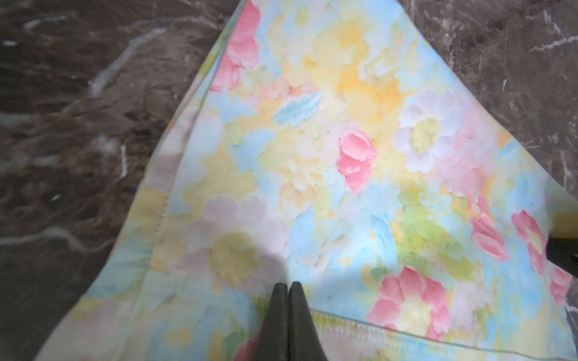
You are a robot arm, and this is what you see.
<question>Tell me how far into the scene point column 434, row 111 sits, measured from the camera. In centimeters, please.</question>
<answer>roughly 13.7 cm</answer>
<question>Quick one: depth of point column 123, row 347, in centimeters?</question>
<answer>roughly 7.8 cm</answer>
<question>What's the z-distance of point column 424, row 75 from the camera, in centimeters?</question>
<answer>roughly 14.0 cm</answer>
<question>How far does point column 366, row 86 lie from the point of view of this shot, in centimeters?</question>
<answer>roughly 11.8 cm</answer>
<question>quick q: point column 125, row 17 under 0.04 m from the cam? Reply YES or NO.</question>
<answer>NO</answer>
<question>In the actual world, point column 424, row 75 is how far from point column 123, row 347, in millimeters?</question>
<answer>roughly 214 mm</answer>
